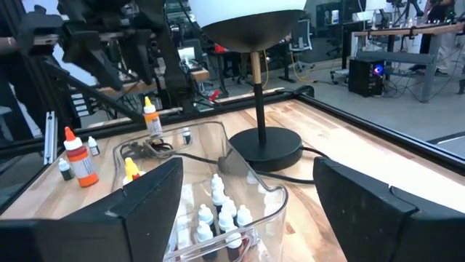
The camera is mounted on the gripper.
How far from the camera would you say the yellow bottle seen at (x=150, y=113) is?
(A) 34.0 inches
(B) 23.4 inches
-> (B) 23.4 inches
